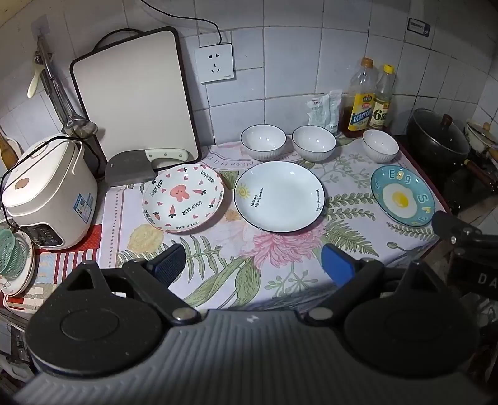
- Left or right: which way does the carrot-pattern plate located at column 185, row 194 travel to reach the white plate located at column 280, row 197 in this shot?
1. right
2. left
- 1. right
- Is the white plate located at column 280, row 197 less than 400mm wide?
1. No
2. Yes
- 2. Yes
- Relative to the carrot-pattern plate located at column 185, row 194, how far left/right, up/down and forward/back is the floral cloth located at column 239, row 264, using the camera's directions?
1. 135mm left, 135mm up, 110mm back
2. 135mm left, 135mm down, 110mm back
3. 135mm right, 135mm up, 110mm back
4. 135mm right, 135mm down, 110mm back
- 4. 135mm right, 135mm down, 110mm back
- Say whether the white plate located at column 280, row 197 appears up or down from the floral cloth located at column 239, row 264 in the image.
1. down
2. up
- 2. up
